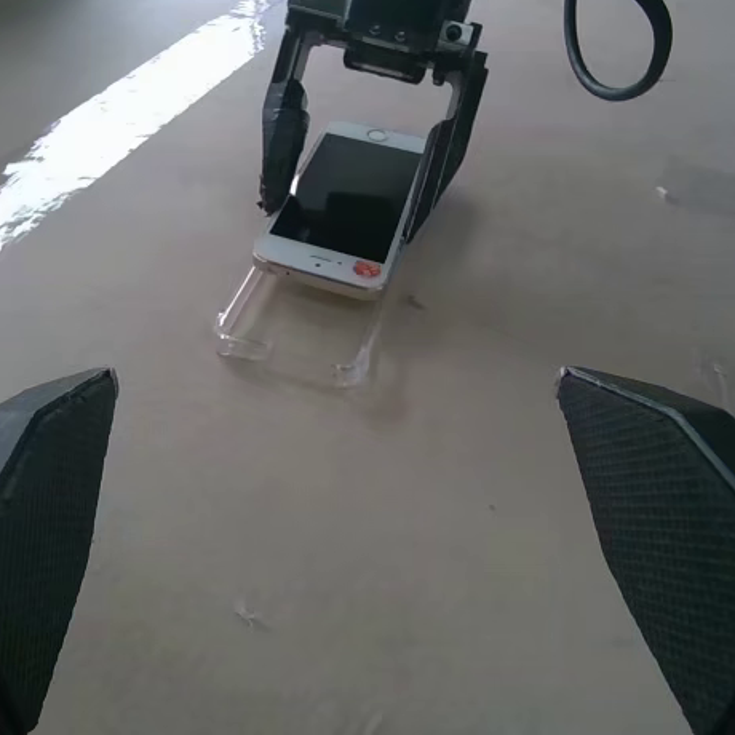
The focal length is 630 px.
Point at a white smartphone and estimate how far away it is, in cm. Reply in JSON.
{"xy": [334, 232], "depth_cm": 25.5}
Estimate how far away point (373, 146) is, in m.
0.293
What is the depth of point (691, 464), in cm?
7.0
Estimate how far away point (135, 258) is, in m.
0.252
